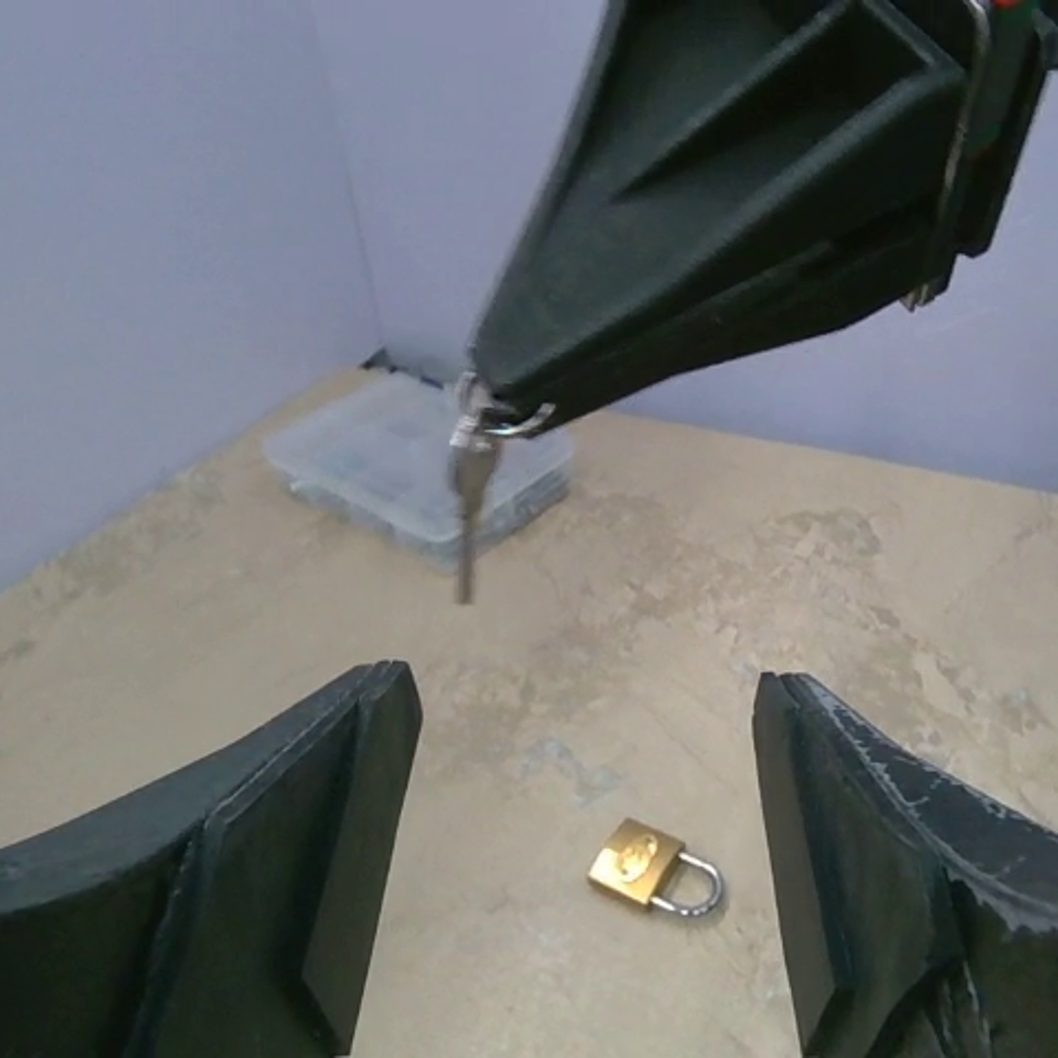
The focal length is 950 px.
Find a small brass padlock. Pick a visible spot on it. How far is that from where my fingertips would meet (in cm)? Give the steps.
Where the fingertips would meet: pixel (580, 693), depth ≈ 14.8 cm
Small brass padlock: pixel (640, 858), depth ≈ 43.1 cm
Forward = object depth − fingertip depth = 43.1 − 14.8 = 28.3 cm
Right of the fingertips ≈ 1.2 cm
Down from the fingertips ≈ 12.2 cm
Total distance = √(forward² + right² + down²) = √(28.3² + 1.2² + 12.2²) = 30.8 cm
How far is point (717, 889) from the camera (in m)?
0.421
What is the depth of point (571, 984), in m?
0.394
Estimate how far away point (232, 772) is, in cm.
9.6
